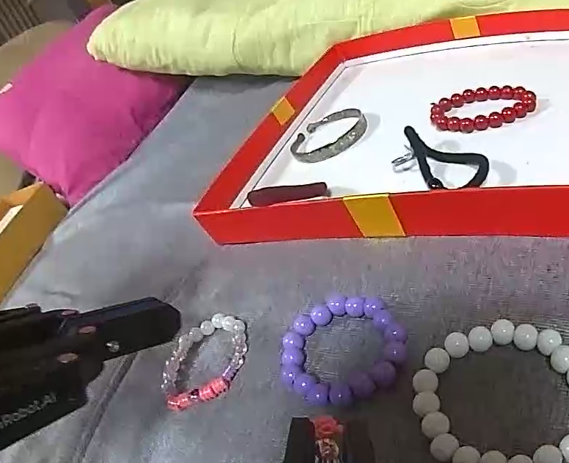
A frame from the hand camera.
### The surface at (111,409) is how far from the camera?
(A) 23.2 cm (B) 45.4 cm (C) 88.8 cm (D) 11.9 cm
(A)

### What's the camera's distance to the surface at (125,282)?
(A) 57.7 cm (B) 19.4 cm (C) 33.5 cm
(C)

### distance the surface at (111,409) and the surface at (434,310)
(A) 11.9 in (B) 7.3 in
(B)

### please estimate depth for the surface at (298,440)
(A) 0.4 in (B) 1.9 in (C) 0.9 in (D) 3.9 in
(D)

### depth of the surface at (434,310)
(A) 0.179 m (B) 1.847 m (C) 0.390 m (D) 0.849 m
(A)

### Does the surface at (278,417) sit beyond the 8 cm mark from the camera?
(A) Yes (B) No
(A)

